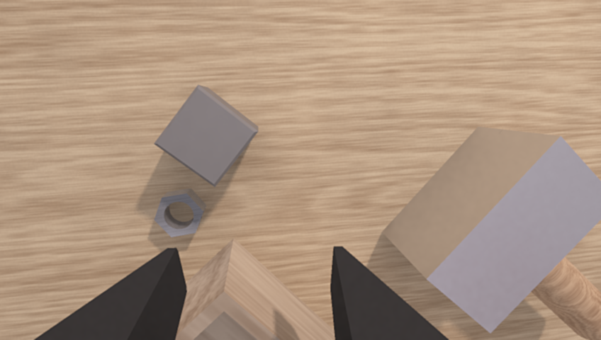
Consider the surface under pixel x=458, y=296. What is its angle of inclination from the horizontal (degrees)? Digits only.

0

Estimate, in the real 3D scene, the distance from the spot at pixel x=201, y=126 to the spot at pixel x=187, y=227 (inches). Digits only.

1.7

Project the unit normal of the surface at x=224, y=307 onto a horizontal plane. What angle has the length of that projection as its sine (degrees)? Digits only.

0

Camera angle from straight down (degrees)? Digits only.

13

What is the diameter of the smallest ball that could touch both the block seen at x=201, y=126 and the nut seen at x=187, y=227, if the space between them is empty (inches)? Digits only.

0.5

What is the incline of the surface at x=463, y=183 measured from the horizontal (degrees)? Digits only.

90

